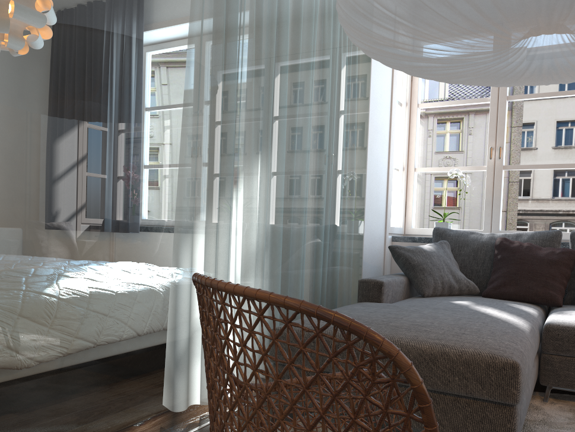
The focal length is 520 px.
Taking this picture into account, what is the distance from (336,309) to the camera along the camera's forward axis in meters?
2.54

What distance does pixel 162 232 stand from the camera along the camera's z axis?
186 centimetres

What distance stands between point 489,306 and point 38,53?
7.89 feet

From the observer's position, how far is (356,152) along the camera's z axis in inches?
136

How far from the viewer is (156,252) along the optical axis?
183cm

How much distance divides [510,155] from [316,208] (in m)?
58.9

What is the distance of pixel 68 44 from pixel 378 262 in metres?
2.84

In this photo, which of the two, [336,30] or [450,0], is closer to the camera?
[450,0]

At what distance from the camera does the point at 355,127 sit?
3429 mm

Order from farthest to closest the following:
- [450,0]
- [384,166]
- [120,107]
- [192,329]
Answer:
1. [384,166]
2. [192,329]
3. [120,107]
4. [450,0]

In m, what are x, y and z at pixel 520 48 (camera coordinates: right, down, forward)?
(0.84, -0.60, 1.94)

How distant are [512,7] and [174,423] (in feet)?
5.82

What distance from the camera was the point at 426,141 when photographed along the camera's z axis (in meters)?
62.2

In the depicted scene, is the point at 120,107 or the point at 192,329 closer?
the point at 120,107

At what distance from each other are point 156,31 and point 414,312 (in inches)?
64.0

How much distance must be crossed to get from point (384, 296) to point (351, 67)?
4.74 ft

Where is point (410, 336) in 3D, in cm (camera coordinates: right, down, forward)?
(46, 45, 195)

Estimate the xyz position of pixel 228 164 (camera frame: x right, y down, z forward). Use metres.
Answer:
(-0.24, -0.21, 2.21)

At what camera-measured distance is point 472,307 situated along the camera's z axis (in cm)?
274

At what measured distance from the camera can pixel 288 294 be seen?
2.68 m

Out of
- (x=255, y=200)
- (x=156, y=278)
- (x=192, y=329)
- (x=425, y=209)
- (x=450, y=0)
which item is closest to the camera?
(x=450, y=0)

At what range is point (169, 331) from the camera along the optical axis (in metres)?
1.89

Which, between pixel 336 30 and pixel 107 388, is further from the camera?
pixel 336 30
